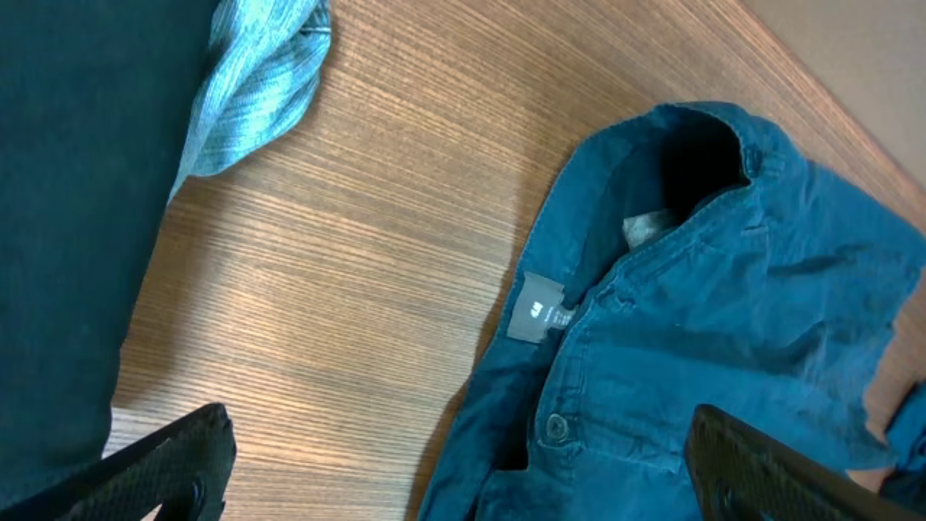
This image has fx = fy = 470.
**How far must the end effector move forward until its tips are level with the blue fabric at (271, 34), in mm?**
124

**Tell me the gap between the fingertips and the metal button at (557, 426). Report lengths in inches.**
8.7

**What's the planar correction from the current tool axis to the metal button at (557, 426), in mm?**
right by 60, down by 152

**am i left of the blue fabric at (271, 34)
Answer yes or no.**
no

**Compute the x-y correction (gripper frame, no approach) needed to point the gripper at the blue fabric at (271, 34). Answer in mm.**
left by 72, up by 72

